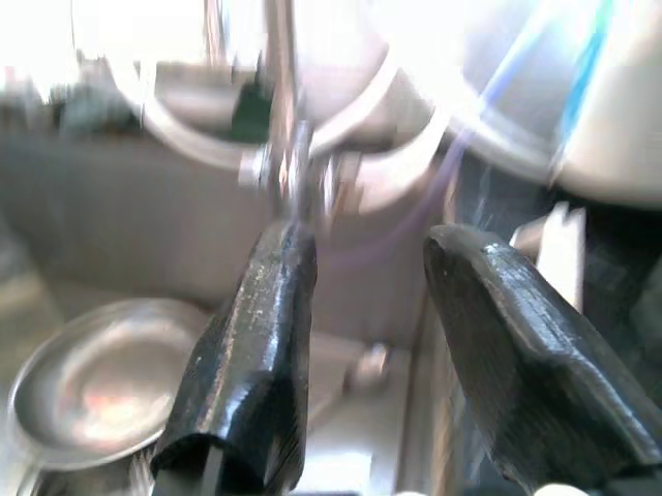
If I drew a straight line from the surface at (164, 140) to the surface at (635, 295), how long would it be?
Options: 37 centimetres | 19 centimetres | 72 centimetres
=> 37 centimetres
If I drew a straight line from the surface at (55, 335) to the surface at (278, 200), how long would it be?
Options: 66 centimetres | 39 centimetres
=> 39 centimetres
If I drew a straight line from the surface at (630, 93) to the surface at (231, 307), how long would it be?
Options: 48 centimetres | 10 centimetres | 22 centimetres
=> 22 centimetres
What is the depth value of the surface at (630, 93)?
Options: 5 centimetres | 41 centimetres | 20 centimetres | 10 centimetres
=> 20 centimetres
Please report the distance between the lens and the surface at (164, 140).
Options: 67 centimetres | 38 centimetres | 22 centimetres
=> 38 centimetres
Guess how far the surface at (635, 295) is from the lens.
Options: 39 centimetres | 19 centimetres | 14 centimetres | 28 centimetres
=> 19 centimetres
